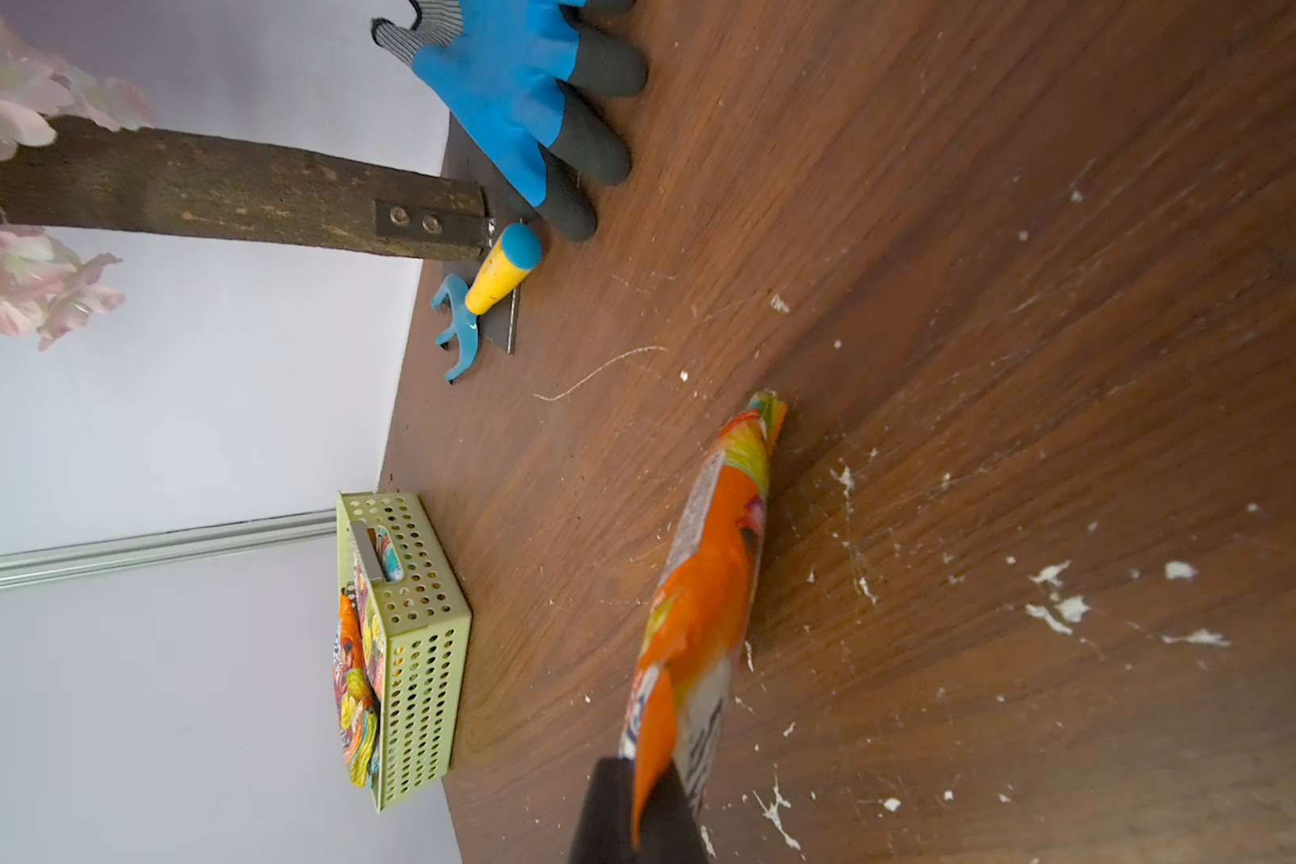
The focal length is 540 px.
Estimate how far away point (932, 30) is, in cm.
15.5
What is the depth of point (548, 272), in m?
0.333
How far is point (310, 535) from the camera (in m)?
0.849
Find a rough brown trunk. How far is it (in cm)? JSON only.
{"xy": [150, 181], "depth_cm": 28.8}
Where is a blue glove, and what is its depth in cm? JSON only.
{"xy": [498, 54], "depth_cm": 29.6}
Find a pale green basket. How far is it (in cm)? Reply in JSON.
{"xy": [423, 614], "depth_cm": 50.2}
